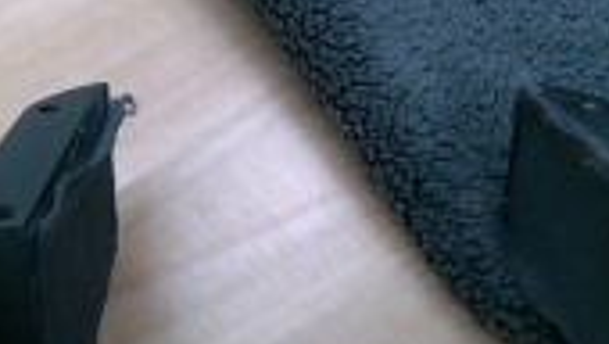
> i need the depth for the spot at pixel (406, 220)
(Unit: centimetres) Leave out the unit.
10.4
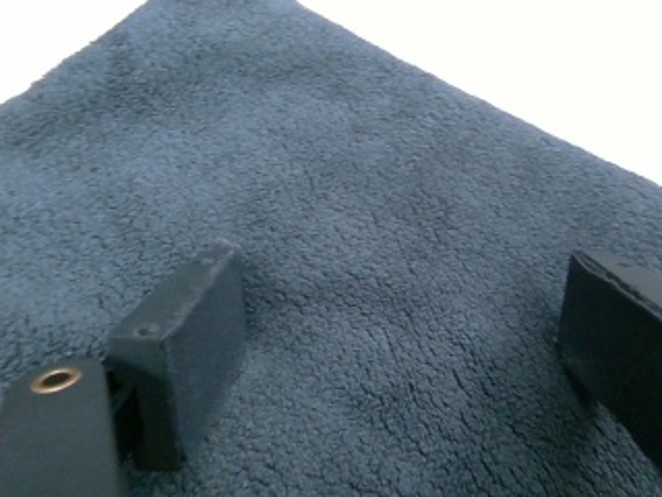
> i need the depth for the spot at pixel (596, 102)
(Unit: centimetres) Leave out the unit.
16.8
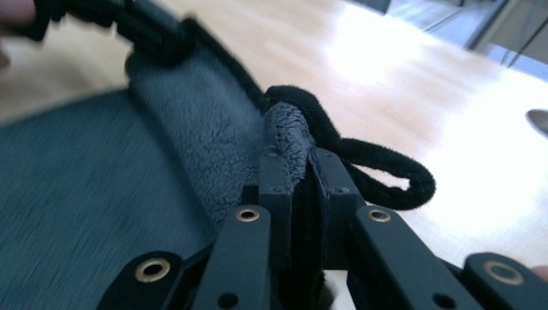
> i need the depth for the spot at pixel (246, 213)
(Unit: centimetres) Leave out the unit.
7.1
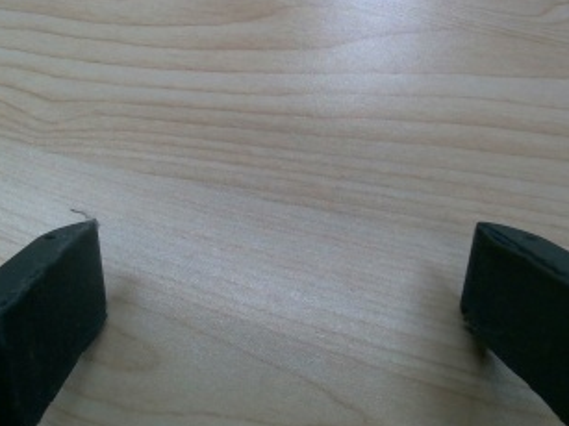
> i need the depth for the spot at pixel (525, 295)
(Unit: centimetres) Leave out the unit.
7.6
